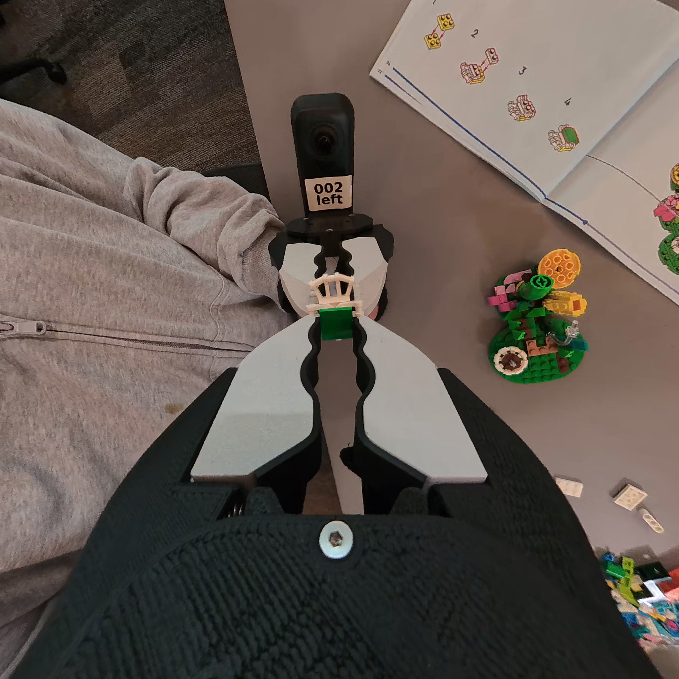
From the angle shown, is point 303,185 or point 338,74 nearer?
point 303,185

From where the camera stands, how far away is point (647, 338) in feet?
0.845

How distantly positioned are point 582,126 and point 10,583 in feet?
1.729

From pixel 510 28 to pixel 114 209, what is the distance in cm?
38.0

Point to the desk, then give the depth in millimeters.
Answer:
(424,179), 279 millimeters

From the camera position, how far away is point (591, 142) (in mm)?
231

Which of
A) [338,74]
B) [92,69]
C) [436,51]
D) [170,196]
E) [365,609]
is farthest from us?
[92,69]

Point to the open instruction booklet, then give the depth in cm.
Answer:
(555, 47), 22.5 cm

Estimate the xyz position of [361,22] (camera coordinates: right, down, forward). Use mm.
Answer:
(20, -286, 262)

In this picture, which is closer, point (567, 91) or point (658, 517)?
point (567, 91)

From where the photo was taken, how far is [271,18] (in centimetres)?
28.1

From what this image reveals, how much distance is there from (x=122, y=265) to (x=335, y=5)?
0.301 metres

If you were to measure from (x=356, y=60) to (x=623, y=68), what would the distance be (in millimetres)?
210

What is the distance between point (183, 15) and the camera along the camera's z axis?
98.5 cm

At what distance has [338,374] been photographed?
362 mm

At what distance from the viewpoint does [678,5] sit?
0.664ft

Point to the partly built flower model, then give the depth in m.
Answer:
(536,325), 0.265 m

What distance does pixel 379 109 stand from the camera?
275 millimetres

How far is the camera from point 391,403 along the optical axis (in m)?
0.082

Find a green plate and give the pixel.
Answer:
(336, 323)

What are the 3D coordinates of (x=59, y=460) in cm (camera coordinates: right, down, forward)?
(-20.0, 8.7, 20.9)
